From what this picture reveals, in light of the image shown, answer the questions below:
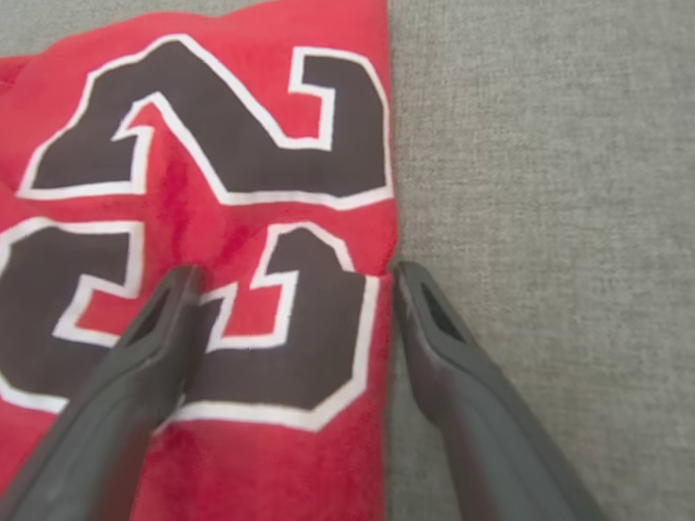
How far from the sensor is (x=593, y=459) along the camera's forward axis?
8.4 cm

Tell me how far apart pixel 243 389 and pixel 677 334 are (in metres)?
0.078

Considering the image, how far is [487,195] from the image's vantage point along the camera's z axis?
0.109m

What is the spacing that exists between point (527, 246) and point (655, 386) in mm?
34

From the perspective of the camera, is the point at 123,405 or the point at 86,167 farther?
the point at 86,167

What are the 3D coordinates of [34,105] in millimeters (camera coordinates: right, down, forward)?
(-85, -42, 126)

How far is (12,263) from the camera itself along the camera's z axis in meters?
0.099

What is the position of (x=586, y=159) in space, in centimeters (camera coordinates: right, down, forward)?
(5.1, -2.2, 10.7)

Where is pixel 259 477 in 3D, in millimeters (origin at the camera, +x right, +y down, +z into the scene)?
(-15, 38, 83)

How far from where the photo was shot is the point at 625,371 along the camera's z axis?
8.8 centimetres

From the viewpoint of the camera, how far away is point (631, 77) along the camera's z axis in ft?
0.371

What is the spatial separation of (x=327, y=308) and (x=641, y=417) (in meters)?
0.057

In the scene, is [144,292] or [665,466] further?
[144,292]

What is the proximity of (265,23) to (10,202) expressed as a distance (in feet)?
0.251

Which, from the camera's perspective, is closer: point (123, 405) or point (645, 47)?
point (123, 405)

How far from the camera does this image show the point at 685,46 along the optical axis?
0.113 m

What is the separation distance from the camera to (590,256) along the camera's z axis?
0.321 ft

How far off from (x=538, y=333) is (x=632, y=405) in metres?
0.019

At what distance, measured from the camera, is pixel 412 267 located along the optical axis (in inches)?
4.08

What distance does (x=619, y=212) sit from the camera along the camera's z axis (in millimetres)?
100
